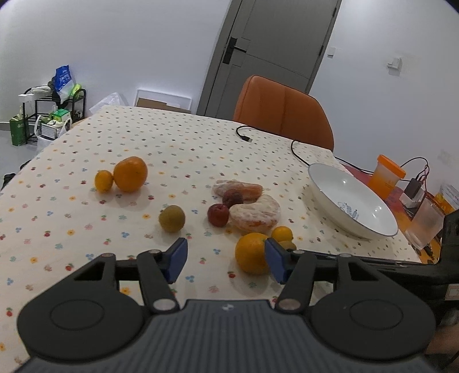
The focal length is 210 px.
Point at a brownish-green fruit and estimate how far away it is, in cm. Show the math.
Pixel: (171, 218)
Edges: (162, 227), (183, 211)
Size in pixels = sqrt((183 - 162)^2 + (227 - 211)^2) = 26 px
Actual size ≈ 2.6 cm
Distance from the camera = focal length * actual size / size in pixels = 210 * 2.6 / 26 = 21.0 cm
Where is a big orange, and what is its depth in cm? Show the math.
Pixel: (249, 253)
Edges: (250, 232), (252, 274)
Size in pixels = sqrt((252 - 250)^2 + (274 - 232)^2) = 42 px
Actual size ≈ 3.8 cm
Distance from the camera = focal length * actual size / size in pixels = 210 * 3.8 / 42 = 19.0 cm
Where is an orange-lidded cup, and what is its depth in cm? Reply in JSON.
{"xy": [387, 172], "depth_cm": 46.7}
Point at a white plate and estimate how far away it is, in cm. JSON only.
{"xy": [344, 198], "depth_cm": 38.8}
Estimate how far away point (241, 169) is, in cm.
36.1
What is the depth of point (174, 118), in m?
0.482
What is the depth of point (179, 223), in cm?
19.9
